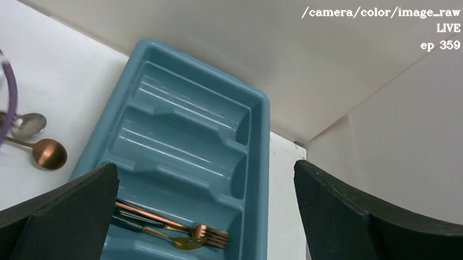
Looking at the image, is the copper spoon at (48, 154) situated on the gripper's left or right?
left
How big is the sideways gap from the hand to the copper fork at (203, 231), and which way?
left 1.5 cm
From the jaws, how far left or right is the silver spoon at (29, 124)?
left 28.8 cm
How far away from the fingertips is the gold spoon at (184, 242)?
~37.4 cm
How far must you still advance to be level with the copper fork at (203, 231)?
~11.2 cm
